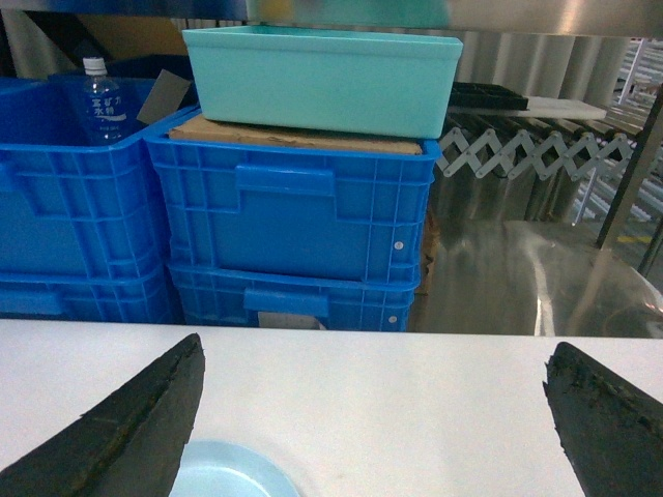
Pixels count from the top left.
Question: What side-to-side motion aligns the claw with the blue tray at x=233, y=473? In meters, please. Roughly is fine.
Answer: Left by 0.09 meters.

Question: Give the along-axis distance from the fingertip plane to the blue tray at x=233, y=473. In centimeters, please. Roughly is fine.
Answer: 12 centimeters.

